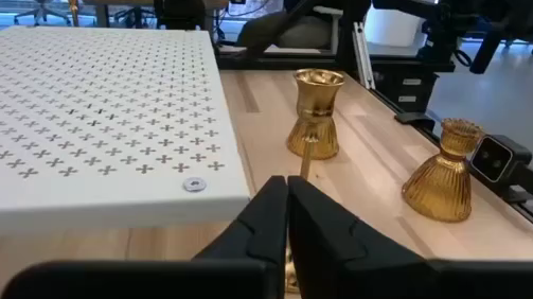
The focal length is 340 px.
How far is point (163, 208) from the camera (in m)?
0.16
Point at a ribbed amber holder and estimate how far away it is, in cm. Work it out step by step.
Position in the image: (437, 189)
Opposite edges: (434, 218), (448, 119)
Span in the image = √((448 - 434)² + (218 - 119)²) = 100 px
Actual span ≈ 11.0 cm
Distance from the camera = focal length · actual span / span in the image = 340 · 11.0 / 100 = 37.4 cm
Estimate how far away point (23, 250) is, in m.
0.31
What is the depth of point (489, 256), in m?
0.34
